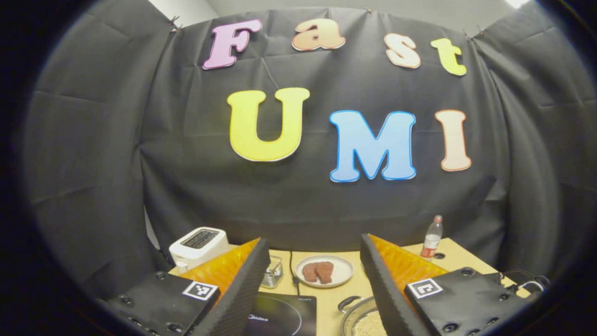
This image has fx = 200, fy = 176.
<question>From this vantage point, how far off is the spot at pixel 322,100 in meters? Round it. Answer in JSON.</question>
<answer>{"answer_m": 0.76}</answer>
<question>How far away from the viewer does the spot at pixel 350,68 sit in meters? Round it. Answer in JSON.</question>
<answer>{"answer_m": 0.74}</answer>
<question>Is the spot at pixel 383,284 in excess of 0.03 m from the lens? Answer in JSON.</question>
<answer>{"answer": true}</answer>
<question>Tell me the distance from the viewpoint to the spot at pixel 394,77. Report lengths in meters. Round it. Answer in JSON.</question>
<answer>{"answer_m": 0.73}</answer>
